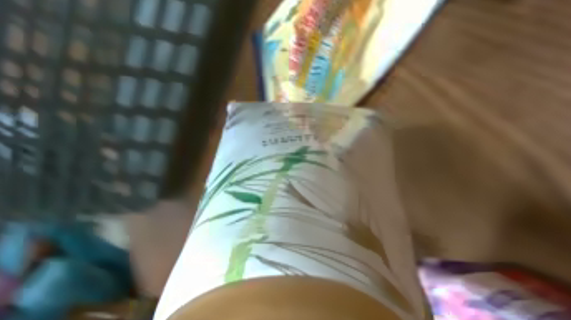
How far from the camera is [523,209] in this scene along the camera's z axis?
245mm

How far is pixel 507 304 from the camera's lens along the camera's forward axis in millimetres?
192

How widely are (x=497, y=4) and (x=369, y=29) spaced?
0.237 feet

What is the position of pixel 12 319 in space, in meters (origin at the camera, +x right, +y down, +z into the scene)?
(-0.937, 0.547, 1.834)

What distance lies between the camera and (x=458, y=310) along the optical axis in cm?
20.2

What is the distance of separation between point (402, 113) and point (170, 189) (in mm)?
304

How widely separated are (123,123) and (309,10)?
0.750 feet

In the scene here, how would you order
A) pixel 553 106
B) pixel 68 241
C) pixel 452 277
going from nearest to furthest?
pixel 452 277 → pixel 553 106 → pixel 68 241

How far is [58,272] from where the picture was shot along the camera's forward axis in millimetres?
1944

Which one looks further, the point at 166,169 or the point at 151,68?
the point at 166,169

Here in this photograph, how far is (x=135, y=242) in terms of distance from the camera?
720 mm

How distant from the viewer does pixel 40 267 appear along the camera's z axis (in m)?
1.971

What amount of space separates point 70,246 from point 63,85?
1779mm

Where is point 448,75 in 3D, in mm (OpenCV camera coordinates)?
(88, -46, 290)

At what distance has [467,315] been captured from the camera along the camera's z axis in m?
0.198

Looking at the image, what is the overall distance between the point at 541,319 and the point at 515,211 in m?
0.076

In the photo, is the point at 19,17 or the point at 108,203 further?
the point at 108,203

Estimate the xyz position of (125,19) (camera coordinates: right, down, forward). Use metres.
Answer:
(-0.126, -0.111, 0.423)

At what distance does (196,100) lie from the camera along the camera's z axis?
0.503m

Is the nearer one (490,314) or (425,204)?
(490,314)

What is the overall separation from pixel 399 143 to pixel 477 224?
0.072 m

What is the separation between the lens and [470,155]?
0.897 ft

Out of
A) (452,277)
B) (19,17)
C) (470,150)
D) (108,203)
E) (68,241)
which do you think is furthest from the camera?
(68,241)
